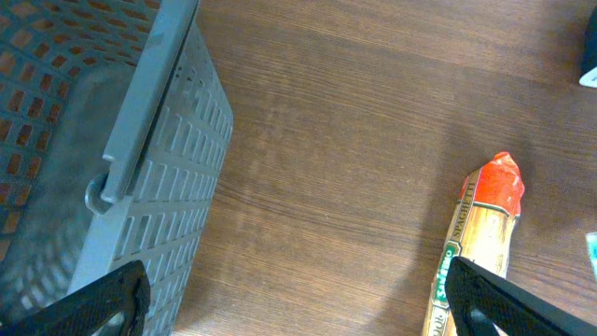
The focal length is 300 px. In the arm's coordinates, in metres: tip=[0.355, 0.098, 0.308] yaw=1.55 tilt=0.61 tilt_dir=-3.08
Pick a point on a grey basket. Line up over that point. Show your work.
Grey basket: at (131, 172)
Spot straight below the gripper: (311, 229)
Error right in the image: about -0.084 m
Error up in the image: about 0.038 m
Image right, in the arm's axes = (cos(yaw), sin(yaw)) = (cos(1.55), sin(1.55)) = (0.021, 1.000)
Image up, in the arm's axes = (-sin(yaw), cos(yaw)) = (-1.000, 0.021)
Move = error right * image right + error up * image up = -0.084 * (0.021, 1.000) + 0.038 * (-1.000, 0.021) = (-0.040, -0.083) m
New position = tip + move = (0.355, 0.098) + (-0.040, -0.083) = (0.315, 0.015) m
Length of the move = sqrt((-0.040)^2 + (-0.083)^2) = 0.092 m
Already lined up (within 0.02 m)? 0.092 >= 0.02, so no
